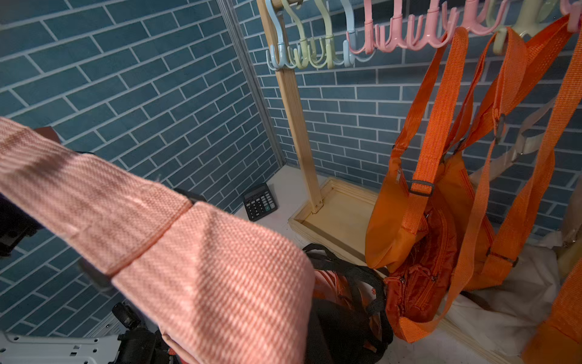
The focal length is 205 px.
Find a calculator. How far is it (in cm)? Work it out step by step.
Pixel: (259, 202)
Edge pixels: (245, 208), (272, 195)
Span in the image = √((272 - 245)² + (208 - 195)²) = 30 px
Real span ≈ 11.7 cm
Depth = focal length · real span / span in the image = 205 · 11.7 / 30 = 80.0 cm
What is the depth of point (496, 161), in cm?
34.9
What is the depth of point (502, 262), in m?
0.283
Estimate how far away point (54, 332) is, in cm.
57.5
